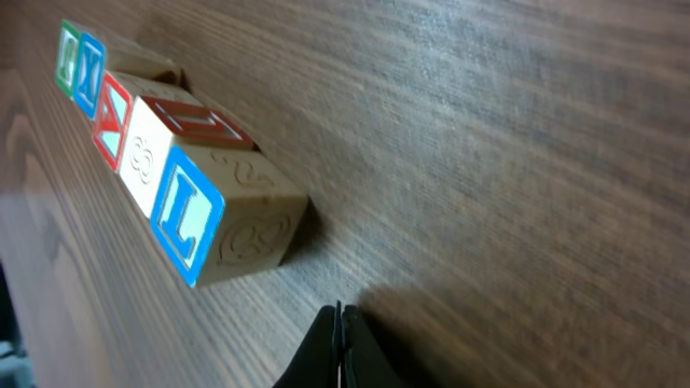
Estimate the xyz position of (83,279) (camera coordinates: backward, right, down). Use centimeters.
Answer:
(-23.9, -17.8, 6.0)

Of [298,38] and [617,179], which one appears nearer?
[617,179]

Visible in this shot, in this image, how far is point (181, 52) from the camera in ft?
0.500

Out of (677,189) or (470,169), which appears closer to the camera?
(677,189)

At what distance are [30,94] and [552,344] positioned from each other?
1.405 ft

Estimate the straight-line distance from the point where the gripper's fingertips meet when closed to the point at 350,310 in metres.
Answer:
0.011

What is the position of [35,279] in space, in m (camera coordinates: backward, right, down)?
(-0.323, -0.286, 0.081)

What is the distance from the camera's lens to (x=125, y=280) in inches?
7.67

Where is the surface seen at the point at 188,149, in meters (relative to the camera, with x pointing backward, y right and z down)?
(-0.099, -0.044, -0.013)

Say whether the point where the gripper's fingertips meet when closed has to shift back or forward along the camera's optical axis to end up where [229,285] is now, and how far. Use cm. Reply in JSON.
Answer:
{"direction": "forward", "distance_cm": 3.9}

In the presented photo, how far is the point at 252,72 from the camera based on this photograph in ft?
0.404

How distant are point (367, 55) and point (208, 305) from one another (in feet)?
0.375

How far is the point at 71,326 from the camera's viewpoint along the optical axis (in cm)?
25.8

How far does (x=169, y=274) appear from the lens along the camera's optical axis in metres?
0.162

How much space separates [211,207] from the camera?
0.088 metres

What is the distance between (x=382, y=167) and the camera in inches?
3.60

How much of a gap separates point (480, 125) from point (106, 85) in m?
0.130

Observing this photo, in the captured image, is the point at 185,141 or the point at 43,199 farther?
the point at 43,199

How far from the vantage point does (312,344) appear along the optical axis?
70mm

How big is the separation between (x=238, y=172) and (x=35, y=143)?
1.077 feet

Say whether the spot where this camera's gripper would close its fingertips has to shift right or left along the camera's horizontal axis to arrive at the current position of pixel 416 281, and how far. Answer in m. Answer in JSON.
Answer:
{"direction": "right", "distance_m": 0.019}

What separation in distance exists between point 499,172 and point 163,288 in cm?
15.9

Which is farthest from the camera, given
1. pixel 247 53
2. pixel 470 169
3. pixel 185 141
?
pixel 247 53

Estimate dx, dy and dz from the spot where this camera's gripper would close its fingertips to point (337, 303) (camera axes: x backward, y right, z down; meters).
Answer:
(0.002, -0.001, -0.006)

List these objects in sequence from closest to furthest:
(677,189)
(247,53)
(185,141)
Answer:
1. (677,189)
2. (185,141)
3. (247,53)

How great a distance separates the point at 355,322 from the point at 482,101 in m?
0.057

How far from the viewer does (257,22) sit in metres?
0.121
